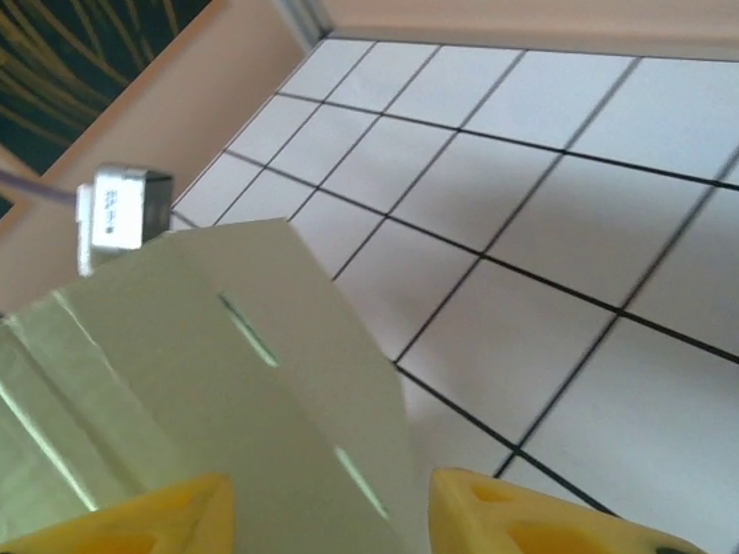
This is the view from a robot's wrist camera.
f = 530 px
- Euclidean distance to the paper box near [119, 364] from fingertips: 0.05 meters
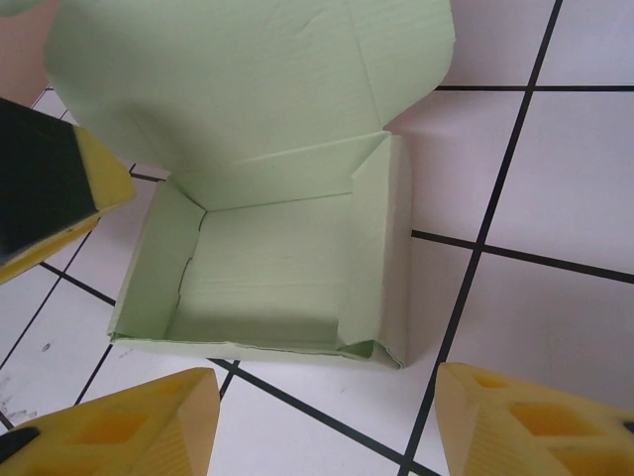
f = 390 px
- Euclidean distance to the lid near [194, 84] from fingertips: 0.15 meters
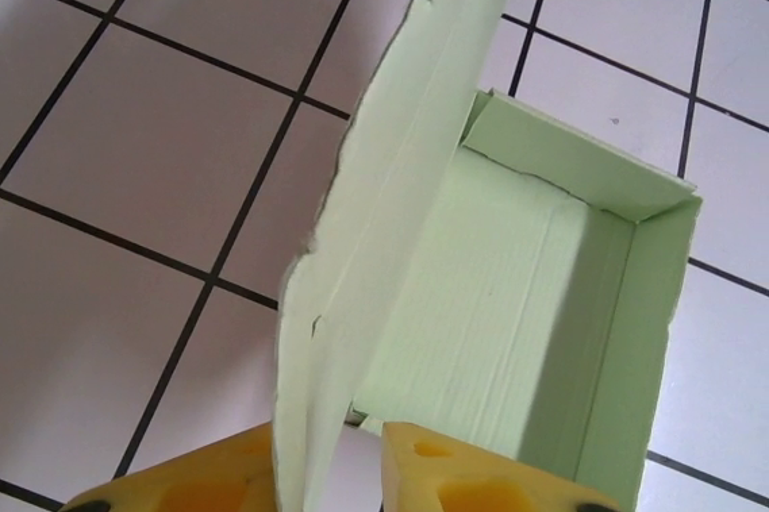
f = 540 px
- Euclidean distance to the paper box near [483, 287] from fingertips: 0.17 meters
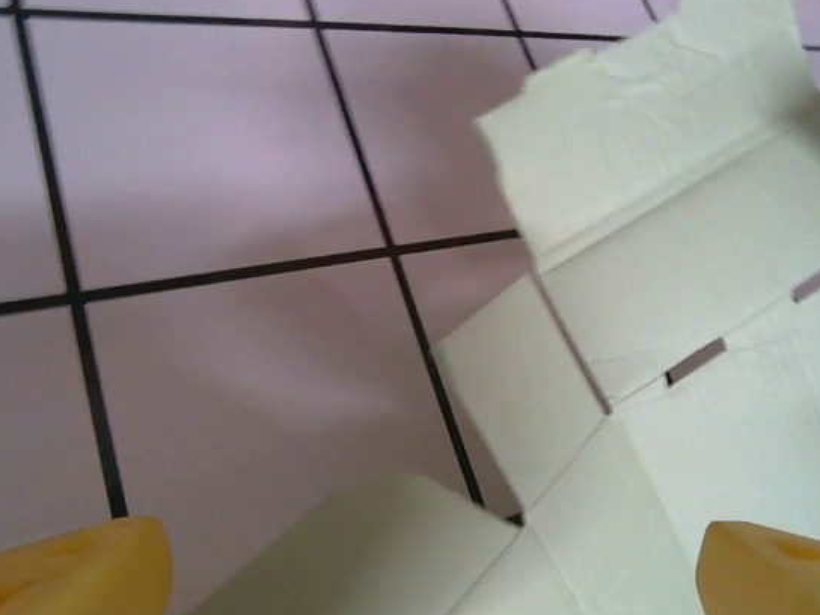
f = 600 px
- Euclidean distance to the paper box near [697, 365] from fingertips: 0.10 meters
